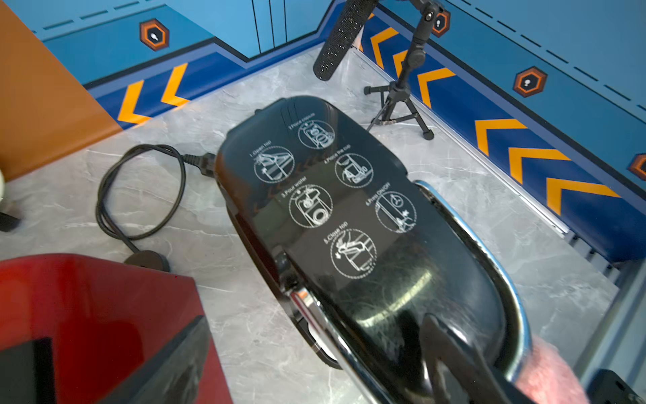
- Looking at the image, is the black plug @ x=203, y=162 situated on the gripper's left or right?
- Left
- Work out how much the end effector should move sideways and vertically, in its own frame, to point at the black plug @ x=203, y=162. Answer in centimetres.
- 18.5 centimetres left, then 3.0 centimetres down
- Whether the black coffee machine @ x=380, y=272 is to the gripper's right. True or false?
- True
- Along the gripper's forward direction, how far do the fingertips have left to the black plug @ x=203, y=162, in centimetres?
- ~29.5 centimetres
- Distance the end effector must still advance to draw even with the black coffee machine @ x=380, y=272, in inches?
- ~0.8 inches
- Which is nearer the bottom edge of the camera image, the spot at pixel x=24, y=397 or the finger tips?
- The spot at pixel x=24, y=397
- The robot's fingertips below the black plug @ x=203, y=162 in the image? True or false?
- True
